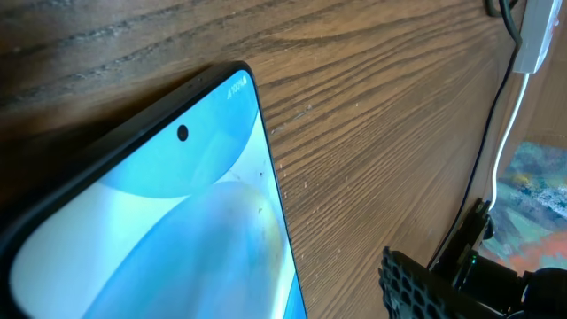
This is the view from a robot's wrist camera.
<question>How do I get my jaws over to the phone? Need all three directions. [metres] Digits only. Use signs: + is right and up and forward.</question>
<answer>[-0.032, 0.025, -0.017]</answer>
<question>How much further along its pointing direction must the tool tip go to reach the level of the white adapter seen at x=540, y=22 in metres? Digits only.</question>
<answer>0.308</answer>
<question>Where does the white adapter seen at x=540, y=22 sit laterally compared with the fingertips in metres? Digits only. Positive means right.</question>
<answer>0.306</answer>
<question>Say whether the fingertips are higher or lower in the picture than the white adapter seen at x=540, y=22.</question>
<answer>lower</answer>
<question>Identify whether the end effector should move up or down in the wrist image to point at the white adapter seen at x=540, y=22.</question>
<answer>up</answer>
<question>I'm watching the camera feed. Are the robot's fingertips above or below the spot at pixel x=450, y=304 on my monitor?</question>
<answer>above</answer>
